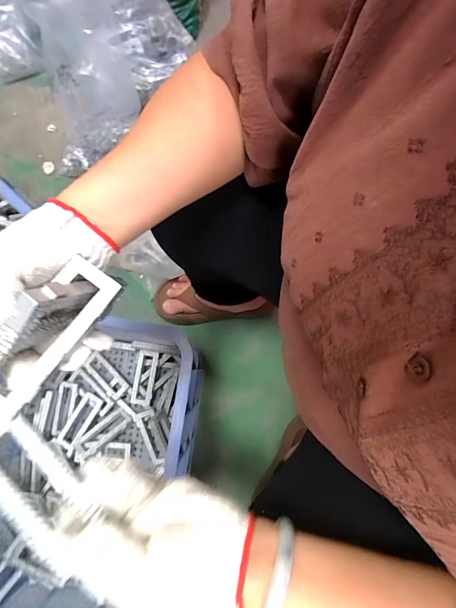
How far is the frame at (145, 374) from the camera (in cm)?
70.8
